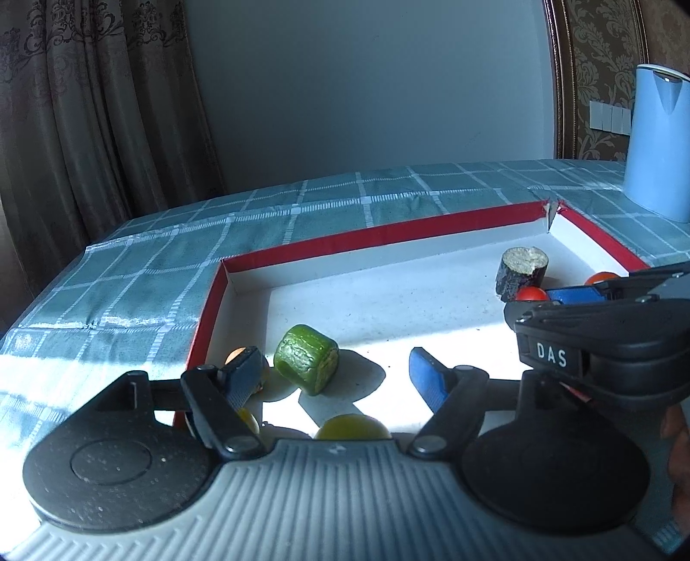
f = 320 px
- camera to the green fruit at <352, 427> distance pls
A rough figure will do.
- 12 cm.
- What's the camera's distance to the point at <237, 129>? A rough figure will do.
- 108 cm.
- I'd like the distance from the camera to the point at <109, 334>. A rough figure will do.
- 24 cm.
- camera distance: the red tray at <380, 240> less than the point at <323, 385>?
- No.
- What is the depth value of the point at <202, 139>? A rough figure will do.
- 109 cm.
- Does the point at <563, 292> lie beyond 8 cm of the camera?
- Yes.
- Say which is more distant from the camera: the point at <266, 327> or the point at <537, 236>.
- The point at <537, 236>.
